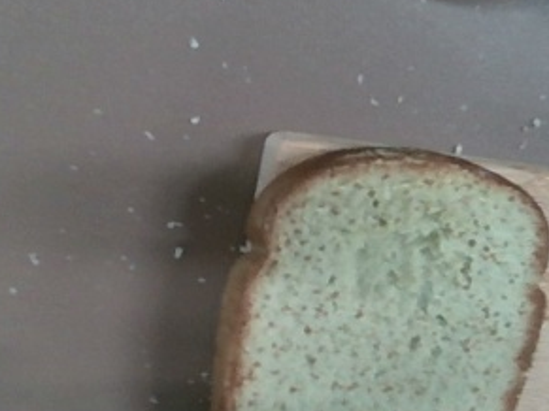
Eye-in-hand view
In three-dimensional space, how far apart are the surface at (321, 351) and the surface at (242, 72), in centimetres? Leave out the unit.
9.3
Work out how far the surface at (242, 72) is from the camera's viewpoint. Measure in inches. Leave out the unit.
9.3
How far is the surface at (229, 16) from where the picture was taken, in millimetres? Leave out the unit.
230
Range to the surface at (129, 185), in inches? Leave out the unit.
9.3
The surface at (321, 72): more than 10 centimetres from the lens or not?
yes
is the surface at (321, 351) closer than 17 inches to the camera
yes
